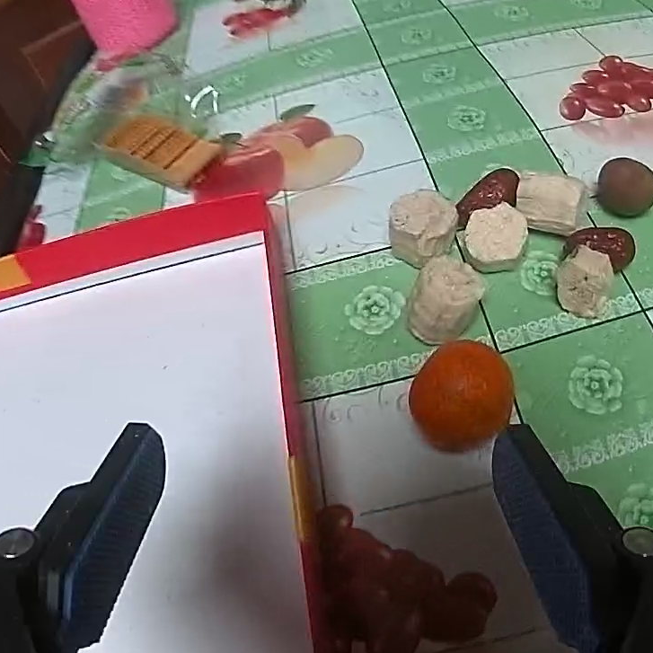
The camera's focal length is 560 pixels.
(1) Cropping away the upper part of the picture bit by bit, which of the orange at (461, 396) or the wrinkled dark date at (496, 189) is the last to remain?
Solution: the orange
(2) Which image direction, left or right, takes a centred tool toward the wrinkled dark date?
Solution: right
